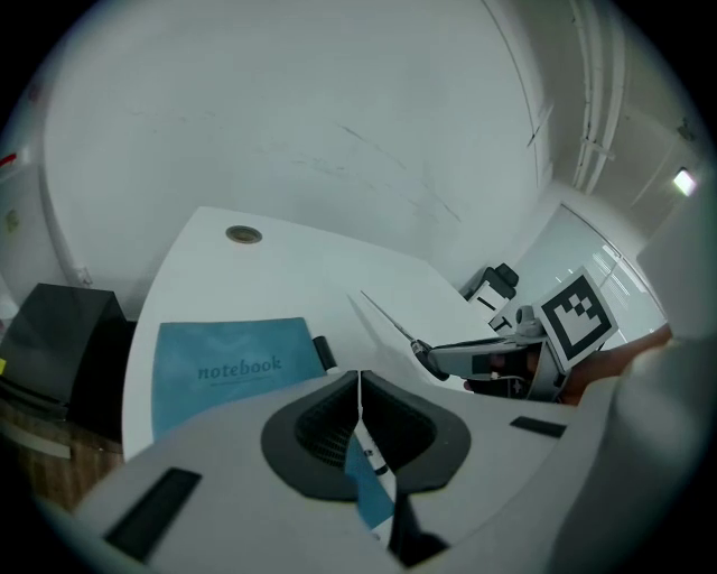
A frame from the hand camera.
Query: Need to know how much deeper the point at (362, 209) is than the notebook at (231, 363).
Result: Approximately 576mm
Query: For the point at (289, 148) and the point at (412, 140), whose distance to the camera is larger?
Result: The point at (412, 140)
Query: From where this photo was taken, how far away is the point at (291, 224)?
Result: Approximately 403mm
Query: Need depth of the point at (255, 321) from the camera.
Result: Approximately 158mm
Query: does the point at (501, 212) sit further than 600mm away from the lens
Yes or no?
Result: Yes
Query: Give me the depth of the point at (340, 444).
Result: Approximately 77mm
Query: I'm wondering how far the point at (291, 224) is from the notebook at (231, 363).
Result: Approximately 372mm
